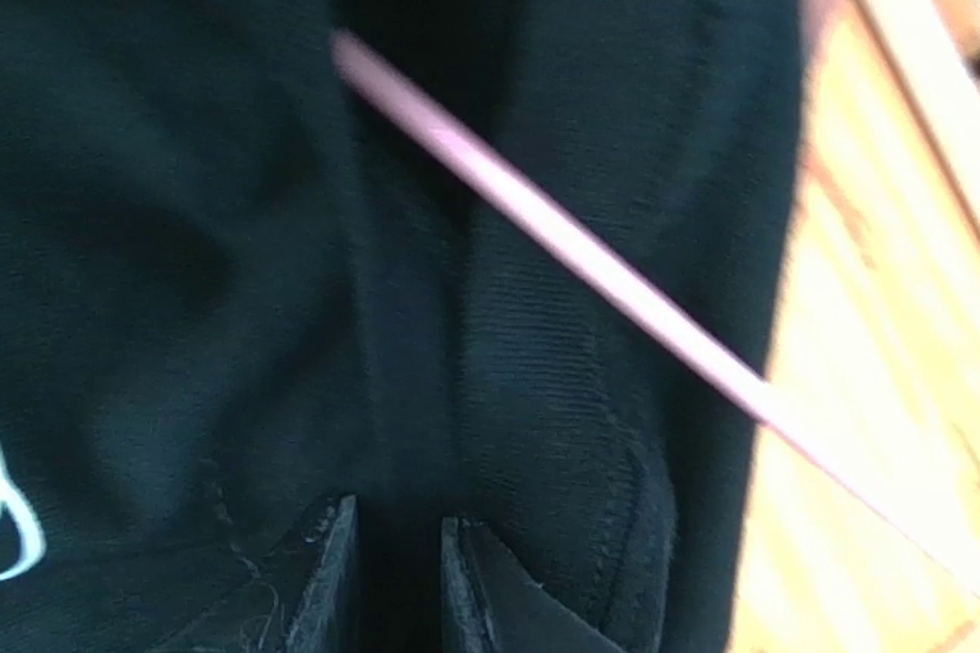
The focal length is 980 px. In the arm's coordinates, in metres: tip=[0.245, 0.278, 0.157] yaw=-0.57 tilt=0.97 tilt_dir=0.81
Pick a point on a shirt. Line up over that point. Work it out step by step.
Shirt: pixel (133, 282)
Spot straight below the gripper: (402, 527)
Error right in the image ~ -0.039 m
Error up in the image ~ 0.033 m
Image right, in the arm's axes = (cos(yaw), sin(yaw)) = (cos(-0.57), sin(-0.57)) = (0.842, -0.540)
Image up, in the arm's axes = (-sin(yaw), cos(yaw)) = (0.540, 0.842)
Move = error right * image right + error up * image up = -0.039 * (0.842, -0.540) + 0.033 * (0.540, 0.842) = (-0.015, 0.049) m
Target = tip + move = (0.245, 0.278) + (-0.015, 0.049) = (0.230, 0.327) m
Length of the move = sqrt((-0.015)**2 + 0.049**2) = 0.051 m
Lined up before the move (within 0.02 m)? 0.051 >= 0.02, so no
